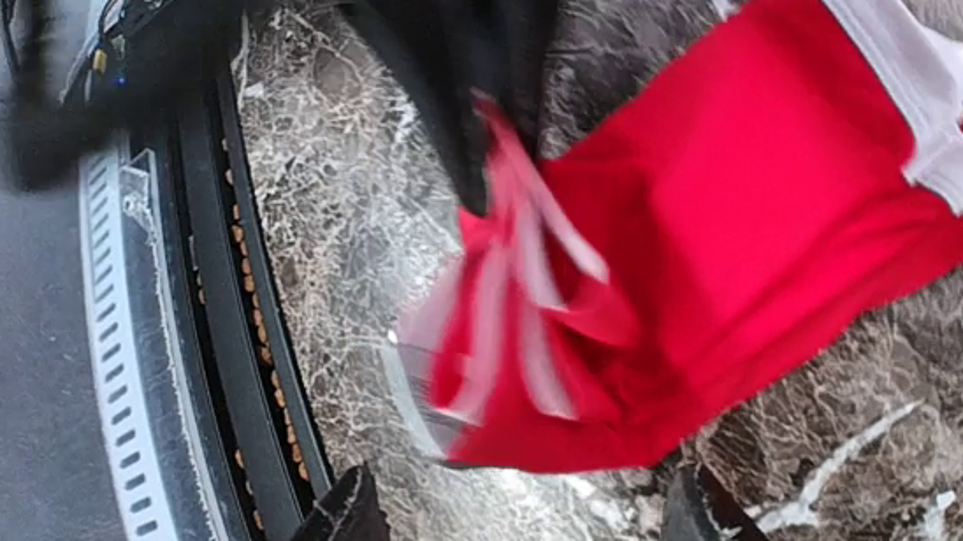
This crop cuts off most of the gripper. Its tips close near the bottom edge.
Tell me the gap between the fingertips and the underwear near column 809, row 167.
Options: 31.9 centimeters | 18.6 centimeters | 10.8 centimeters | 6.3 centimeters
10.8 centimeters
